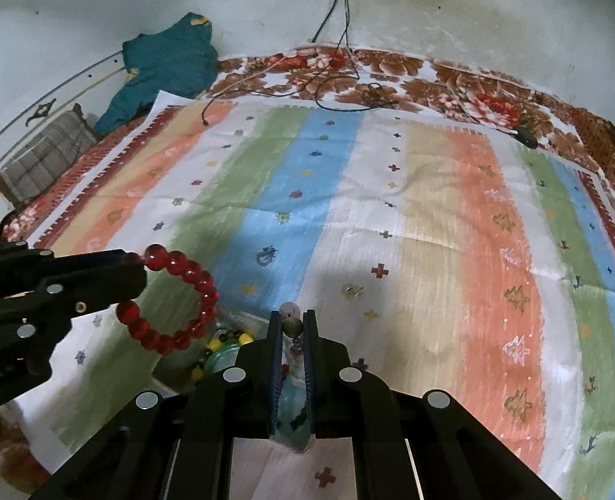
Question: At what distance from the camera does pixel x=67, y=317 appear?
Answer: 73mm

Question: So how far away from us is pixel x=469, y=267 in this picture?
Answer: 316mm

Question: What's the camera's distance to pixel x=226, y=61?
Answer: 862mm

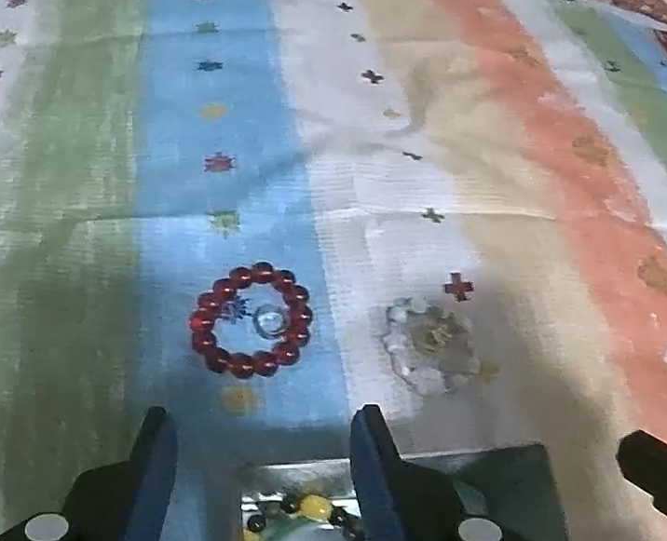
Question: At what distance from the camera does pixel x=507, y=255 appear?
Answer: 386mm

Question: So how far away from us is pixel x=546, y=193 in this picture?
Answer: 433mm

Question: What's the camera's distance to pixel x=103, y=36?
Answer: 451mm

